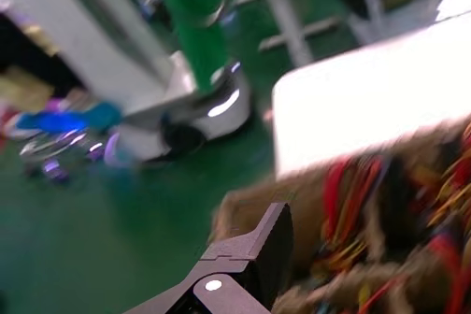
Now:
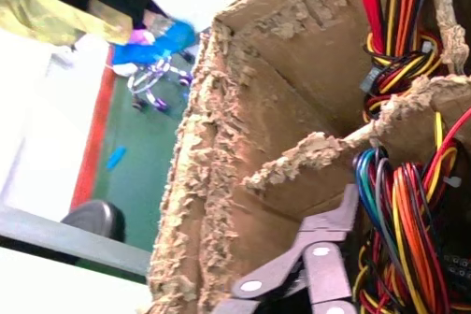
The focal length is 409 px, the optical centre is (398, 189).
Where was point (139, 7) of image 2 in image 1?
[64, 82]
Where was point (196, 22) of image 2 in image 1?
[125, 107]
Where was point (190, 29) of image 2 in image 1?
[116, 111]
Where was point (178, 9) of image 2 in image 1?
[109, 93]
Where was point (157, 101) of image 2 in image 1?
[53, 171]
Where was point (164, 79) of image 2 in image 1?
[68, 151]
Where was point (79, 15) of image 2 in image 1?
out of view
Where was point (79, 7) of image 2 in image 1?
out of view
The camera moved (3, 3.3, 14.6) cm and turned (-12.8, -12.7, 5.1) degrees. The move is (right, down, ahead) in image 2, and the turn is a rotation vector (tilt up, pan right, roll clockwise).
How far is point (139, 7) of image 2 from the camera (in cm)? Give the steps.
Match in image 1: (64, 82)
Lens distortion: too large to triangulate
Depth ≈ 180.2 cm
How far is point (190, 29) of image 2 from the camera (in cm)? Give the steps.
Match in image 1: (116, 111)
Lens distortion: small
Corrected for the turn = (116, 111) rotated by (12.8, 12.7, -5.1) degrees = (213, 47)
Disparity in x = 213 - 190 = 23 px
Pixels from centre = 213 - 398 = -185 px
Depth = (focal length × move right - pixels from centre × move ahead) / disparity = (409 × 3 - (-185) × 14.6) / 23 = (1227 - (-2701)) / 23 = 3928 / 23 = 170.8 cm
